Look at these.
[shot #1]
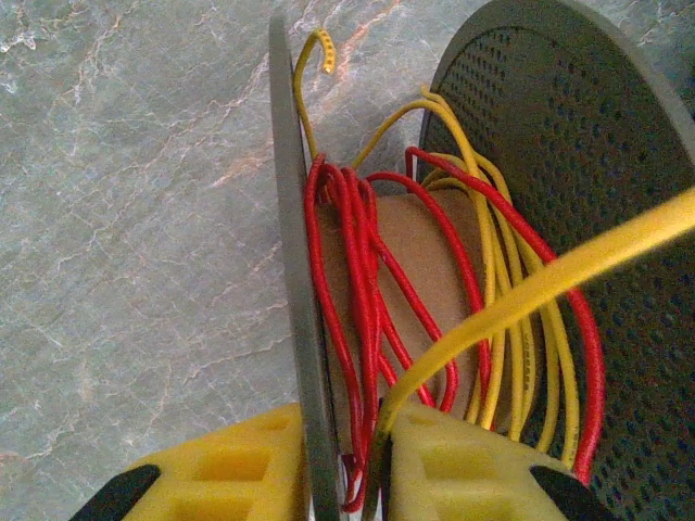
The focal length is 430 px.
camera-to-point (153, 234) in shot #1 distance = 24.3 centimetres
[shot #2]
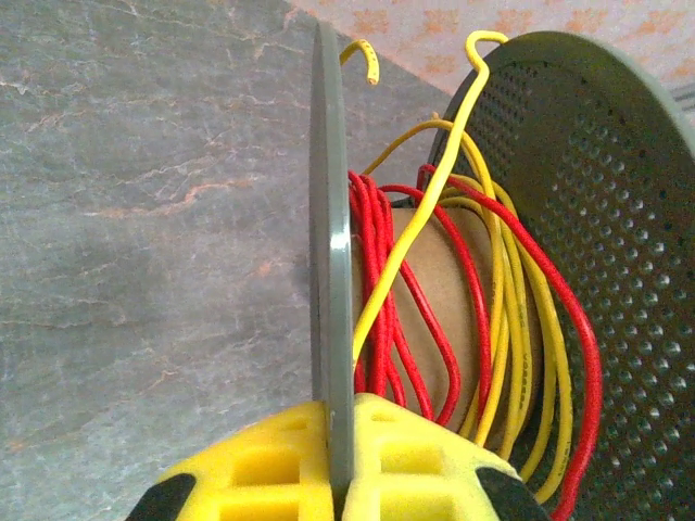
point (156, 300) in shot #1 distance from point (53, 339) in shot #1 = 6.6 centimetres
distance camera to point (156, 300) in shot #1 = 25.1 centimetres
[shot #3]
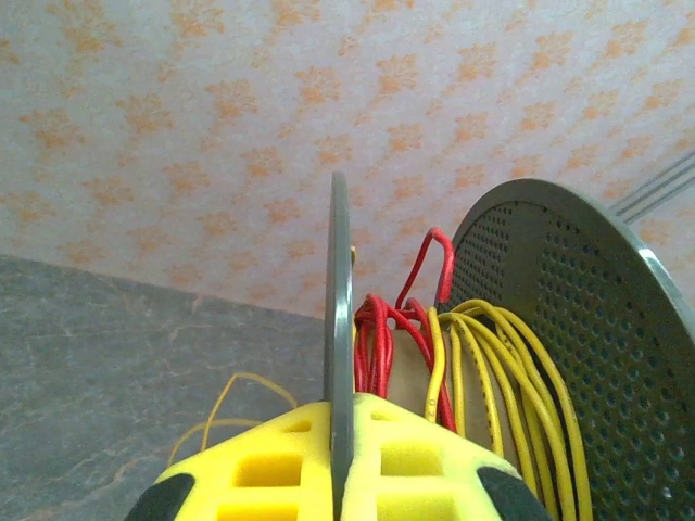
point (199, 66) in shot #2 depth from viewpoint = 46.3 centimetres
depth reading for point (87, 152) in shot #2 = 39.1 centimetres
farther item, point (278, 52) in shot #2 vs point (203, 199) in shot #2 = Point (278, 52) in shot #2
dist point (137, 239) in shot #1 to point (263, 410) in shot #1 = 13.0 centimetres
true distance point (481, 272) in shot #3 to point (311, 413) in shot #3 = 12.3 centimetres
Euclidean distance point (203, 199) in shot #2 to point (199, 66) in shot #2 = 14.6 centimetres
